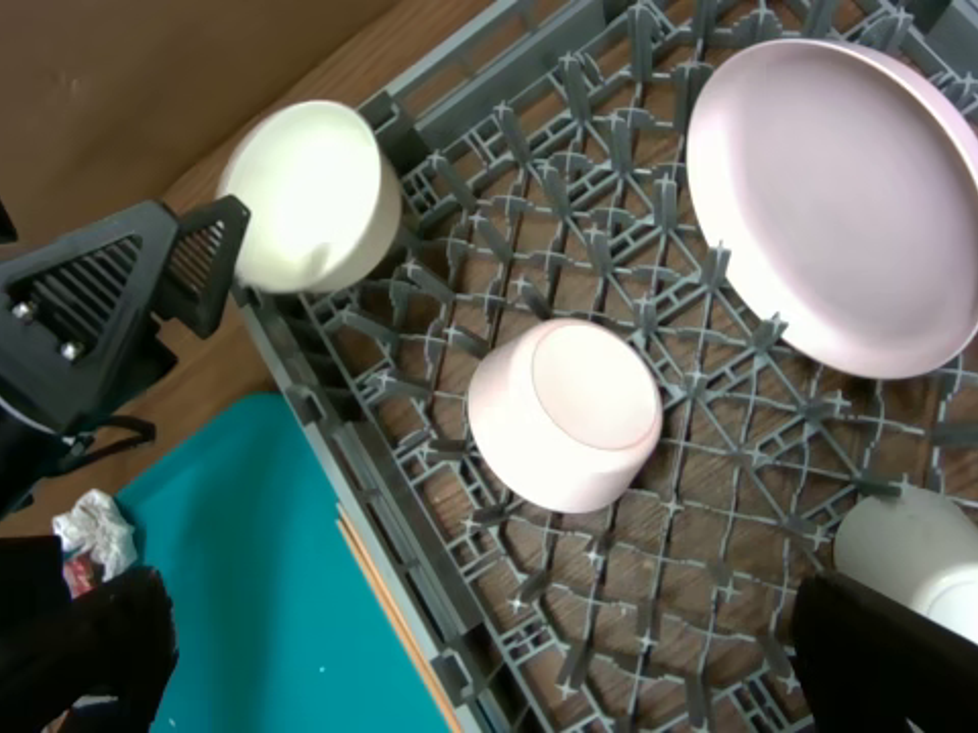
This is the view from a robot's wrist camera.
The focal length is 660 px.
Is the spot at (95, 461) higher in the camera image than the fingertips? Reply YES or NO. YES
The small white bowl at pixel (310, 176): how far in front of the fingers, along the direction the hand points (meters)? 0.344 meters
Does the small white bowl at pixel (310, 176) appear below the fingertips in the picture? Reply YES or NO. NO
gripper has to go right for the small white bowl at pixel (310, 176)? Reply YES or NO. NO
